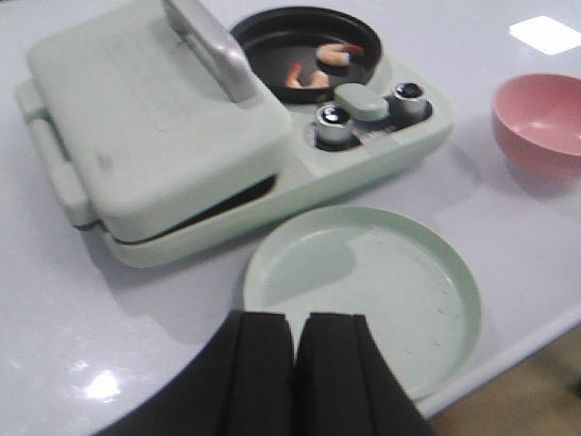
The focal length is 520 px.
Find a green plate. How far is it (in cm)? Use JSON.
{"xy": [347, 260], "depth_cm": 45.3}
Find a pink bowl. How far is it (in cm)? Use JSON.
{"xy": [560, 127], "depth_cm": 56.7}
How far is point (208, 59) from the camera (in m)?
0.445
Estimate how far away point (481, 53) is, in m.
0.694
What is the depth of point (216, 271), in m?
0.449
